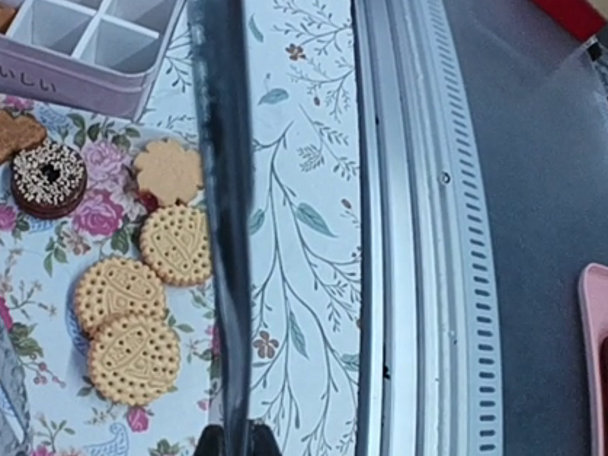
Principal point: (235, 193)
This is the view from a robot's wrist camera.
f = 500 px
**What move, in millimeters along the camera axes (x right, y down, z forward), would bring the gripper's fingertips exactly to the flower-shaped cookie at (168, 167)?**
(-41, -67, 197)

